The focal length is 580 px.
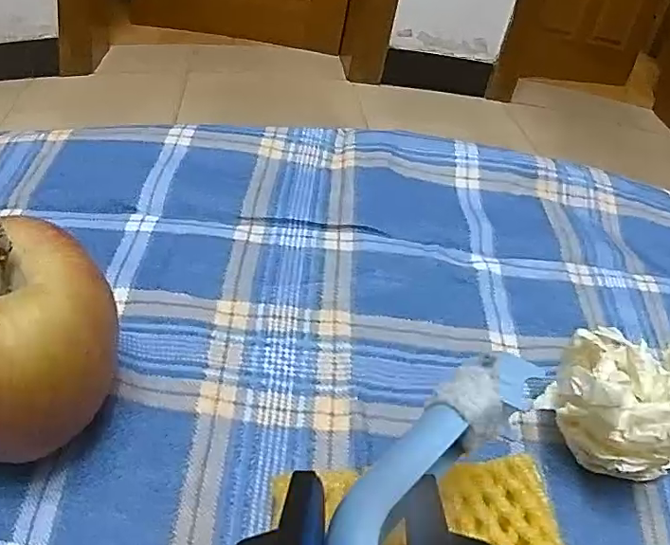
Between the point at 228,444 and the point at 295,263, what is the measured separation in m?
0.087

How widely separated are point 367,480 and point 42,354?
0.276 ft

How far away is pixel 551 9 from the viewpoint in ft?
6.166

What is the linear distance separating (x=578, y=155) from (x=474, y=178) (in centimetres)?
152.5

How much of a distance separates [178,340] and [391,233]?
0.352 ft

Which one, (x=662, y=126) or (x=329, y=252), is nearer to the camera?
(x=329, y=252)

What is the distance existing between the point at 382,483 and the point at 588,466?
100 mm

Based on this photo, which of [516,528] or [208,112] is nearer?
[516,528]

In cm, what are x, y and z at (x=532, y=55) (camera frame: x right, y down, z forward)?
(72.1, -83.3, 200.1)

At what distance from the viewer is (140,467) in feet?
0.524

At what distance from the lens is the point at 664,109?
2.119m

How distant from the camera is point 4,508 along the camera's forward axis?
0.141 m

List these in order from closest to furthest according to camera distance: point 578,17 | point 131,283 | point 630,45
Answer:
point 131,283 → point 578,17 → point 630,45

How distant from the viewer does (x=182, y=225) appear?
9.58 inches

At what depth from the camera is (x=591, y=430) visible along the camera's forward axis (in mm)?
164

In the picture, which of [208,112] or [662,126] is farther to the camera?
[662,126]

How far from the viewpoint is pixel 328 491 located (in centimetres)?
15.2

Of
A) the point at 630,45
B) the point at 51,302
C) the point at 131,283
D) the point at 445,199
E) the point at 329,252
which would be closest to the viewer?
the point at 51,302

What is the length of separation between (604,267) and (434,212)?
8.8 cm

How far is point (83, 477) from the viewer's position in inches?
6.06

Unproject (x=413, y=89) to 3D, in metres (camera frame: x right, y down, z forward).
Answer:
(0.241, -0.584, 1.778)

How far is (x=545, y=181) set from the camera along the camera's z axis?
305 mm

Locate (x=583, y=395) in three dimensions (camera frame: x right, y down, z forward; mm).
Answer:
(74, 36, 160)
